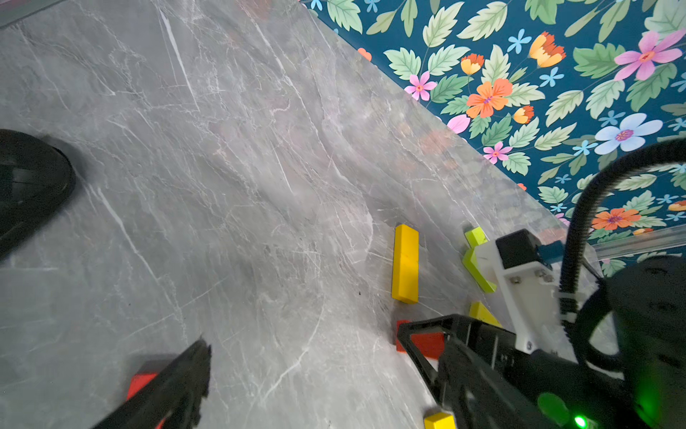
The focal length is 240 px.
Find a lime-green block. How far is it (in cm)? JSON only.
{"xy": [475, 236], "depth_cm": 38.4}
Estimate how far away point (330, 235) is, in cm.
27.4
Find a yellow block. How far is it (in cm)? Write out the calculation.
Pixel: (406, 252)
Edges: (404, 302), (406, 225)
Span in the image = sqrt((406 - 404)**2 + (302 - 225)**2) = 77 px
Real span ~ 9.1 cm
Distance = focal length * real span / span in the image = 240 * 9.1 / 77 = 28.4 cm
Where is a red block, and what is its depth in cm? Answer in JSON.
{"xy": [430, 343], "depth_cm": 22.0}
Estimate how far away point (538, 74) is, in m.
0.413
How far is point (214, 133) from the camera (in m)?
0.251
